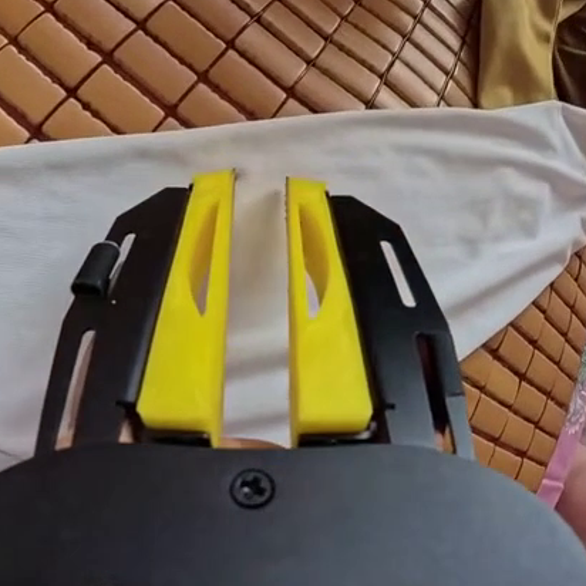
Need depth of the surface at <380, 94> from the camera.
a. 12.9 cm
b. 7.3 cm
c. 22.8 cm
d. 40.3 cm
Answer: c. 22.8 cm
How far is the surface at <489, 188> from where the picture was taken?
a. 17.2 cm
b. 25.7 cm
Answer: b. 25.7 cm
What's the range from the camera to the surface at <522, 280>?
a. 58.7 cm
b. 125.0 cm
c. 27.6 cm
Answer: c. 27.6 cm
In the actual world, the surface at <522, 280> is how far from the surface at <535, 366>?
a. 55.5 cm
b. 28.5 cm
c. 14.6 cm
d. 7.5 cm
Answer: d. 7.5 cm
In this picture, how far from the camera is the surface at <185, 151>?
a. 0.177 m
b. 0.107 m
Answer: a. 0.177 m
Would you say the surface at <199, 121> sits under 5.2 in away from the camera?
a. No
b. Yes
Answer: a. No
